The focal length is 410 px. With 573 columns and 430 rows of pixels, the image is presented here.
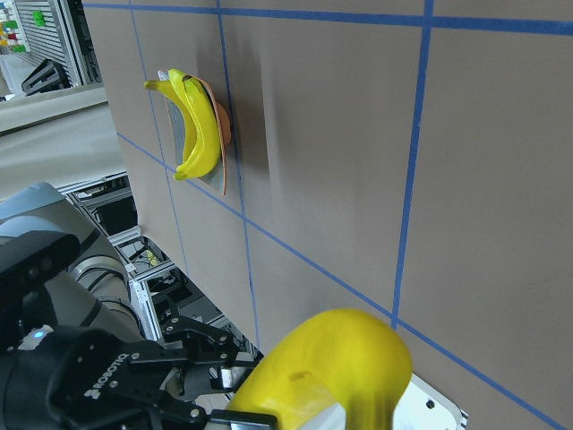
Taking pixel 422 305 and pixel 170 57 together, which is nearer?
pixel 422 305

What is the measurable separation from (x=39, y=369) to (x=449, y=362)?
1.601 feet

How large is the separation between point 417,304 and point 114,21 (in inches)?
40.49

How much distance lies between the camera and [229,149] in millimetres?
827

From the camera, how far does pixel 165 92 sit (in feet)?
2.456

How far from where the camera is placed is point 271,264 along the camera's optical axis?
86.2 centimetres

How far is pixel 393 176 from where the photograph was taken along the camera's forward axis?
0.513 m

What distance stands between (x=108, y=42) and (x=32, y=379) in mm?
1155

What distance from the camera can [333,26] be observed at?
504 millimetres

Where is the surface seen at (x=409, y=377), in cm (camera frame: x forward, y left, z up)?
(24.7, -7.4, -9.8)

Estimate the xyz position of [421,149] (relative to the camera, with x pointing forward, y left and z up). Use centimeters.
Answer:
(46.7, -15.2, 7.3)

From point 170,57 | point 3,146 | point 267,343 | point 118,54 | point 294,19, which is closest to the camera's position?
point 294,19

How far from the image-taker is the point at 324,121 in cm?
57.8

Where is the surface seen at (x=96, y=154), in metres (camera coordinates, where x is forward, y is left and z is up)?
(1.883, 0.869, 0.269)

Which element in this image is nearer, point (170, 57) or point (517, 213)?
point (517, 213)

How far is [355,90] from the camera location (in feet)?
1.678

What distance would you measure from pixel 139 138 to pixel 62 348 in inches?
43.30

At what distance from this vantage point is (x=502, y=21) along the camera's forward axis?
0.353m

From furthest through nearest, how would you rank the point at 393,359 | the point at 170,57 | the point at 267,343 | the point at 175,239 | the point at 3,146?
the point at 3,146
the point at 175,239
the point at 267,343
the point at 170,57
the point at 393,359

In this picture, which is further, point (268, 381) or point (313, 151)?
point (313, 151)

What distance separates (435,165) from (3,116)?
1.784 meters

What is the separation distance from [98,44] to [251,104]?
81.0 centimetres

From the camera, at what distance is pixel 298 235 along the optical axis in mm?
740
